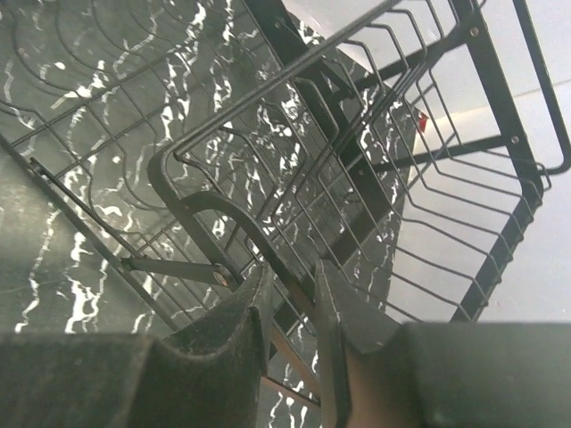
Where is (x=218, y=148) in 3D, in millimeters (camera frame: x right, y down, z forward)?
(-73, -71, 426)

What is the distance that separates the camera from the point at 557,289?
421mm

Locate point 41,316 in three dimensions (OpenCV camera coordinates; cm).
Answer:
(-20.4, 8.6, 32.7)

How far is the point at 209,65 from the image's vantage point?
16.68 inches

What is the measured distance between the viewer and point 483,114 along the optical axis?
581 millimetres

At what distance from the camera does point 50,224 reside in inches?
13.15

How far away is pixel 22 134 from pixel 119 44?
0.399 ft

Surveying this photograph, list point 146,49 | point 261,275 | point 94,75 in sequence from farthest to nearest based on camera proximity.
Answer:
point 146,49 → point 94,75 → point 261,275

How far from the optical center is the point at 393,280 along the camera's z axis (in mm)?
582

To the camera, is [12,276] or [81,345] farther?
[12,276]

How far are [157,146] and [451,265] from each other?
418mm

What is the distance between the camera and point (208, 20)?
425 mm

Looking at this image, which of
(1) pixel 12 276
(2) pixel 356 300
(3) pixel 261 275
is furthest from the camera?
(1) pixel 12 276

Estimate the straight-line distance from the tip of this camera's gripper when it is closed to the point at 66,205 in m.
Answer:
0.270

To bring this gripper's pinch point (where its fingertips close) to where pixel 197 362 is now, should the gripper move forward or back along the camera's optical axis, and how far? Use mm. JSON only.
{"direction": "back", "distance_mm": 106}

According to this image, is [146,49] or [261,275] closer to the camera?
[261,275]

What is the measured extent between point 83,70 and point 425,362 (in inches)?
15.78

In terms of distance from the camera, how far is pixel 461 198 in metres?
0.549

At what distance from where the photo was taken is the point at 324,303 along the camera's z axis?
10.1cm

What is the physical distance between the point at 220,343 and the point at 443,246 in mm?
547

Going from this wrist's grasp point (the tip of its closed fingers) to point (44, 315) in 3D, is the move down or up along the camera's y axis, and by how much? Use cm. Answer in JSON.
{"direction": "down", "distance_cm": 6.6}

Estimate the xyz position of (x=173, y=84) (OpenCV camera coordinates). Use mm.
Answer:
(-114, -133, 400)

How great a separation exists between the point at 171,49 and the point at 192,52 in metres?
0.022

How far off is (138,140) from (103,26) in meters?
0.108

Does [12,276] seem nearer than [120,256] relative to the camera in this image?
Yes

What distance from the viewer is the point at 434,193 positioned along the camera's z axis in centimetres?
59.9

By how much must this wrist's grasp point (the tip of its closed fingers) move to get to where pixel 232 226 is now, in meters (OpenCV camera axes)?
(-0.055, -0.006, 0.281)
